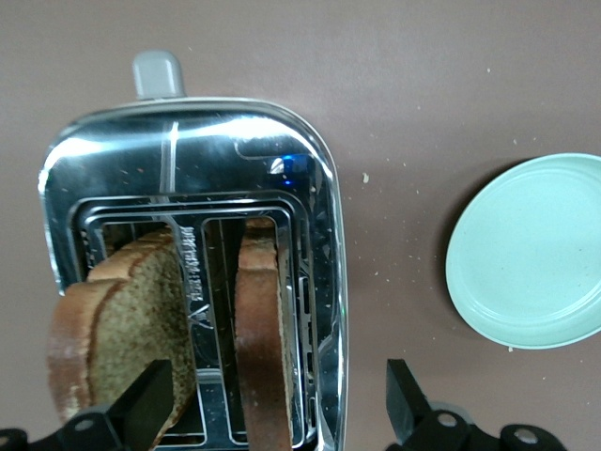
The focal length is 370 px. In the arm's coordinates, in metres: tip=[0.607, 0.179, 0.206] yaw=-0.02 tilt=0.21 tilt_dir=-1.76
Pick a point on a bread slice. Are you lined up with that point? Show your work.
Bread slice: pixel (257, 339)
Going straight down, the gripper lands at: (280, 367)
Gap right in the image ≈ -0.008 m
Gap up in the image ≈ 0.020 m
Image right, in the arm's axes = (cos(yaw), sin(yaw)) = (cos(-0.02), sin(-0.02)) = (1.000, -0.020)
Image up, in the arm's axes = (-sin(yaw), cos(yaw)) = (0.020, 1.000)
Move = gap right × image right + gap up × image up = -0.008 × (1.000, -0.020) + 0.020 × (0.020, 1.000) = (-0.008, 0.020) m
Goal = tip + move = (0.607, 0.179) + (-0.008, 0.020) = (0.599, 0.199) m
Length of the move = √((-0.008)² + 0.020²) = 0.022 m
Lined up (within 0.02 m)? 0.022 ≥ 0.02, so no
